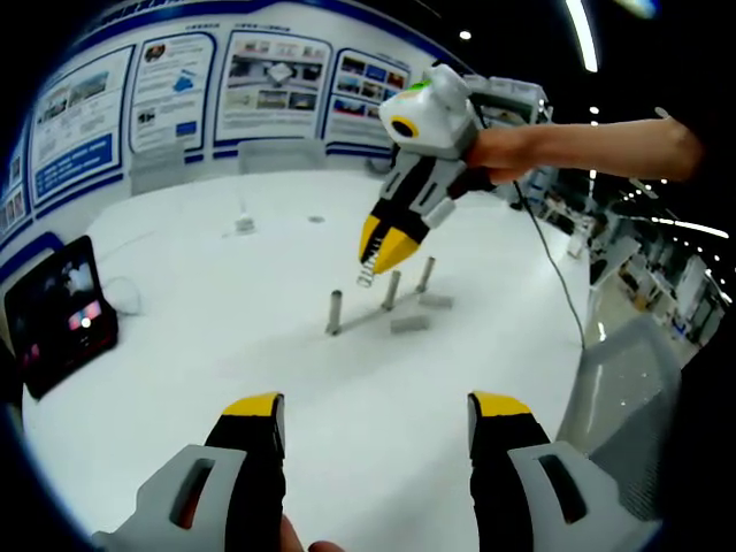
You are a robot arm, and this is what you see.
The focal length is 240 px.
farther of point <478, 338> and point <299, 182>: Point <299, 182>.
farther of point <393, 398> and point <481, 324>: Point <481, 324>.
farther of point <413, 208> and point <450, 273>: Point <450, 273>.
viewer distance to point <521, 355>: 289 mm.
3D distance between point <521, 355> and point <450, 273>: 208 mm.
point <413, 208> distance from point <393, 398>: 179 mm.
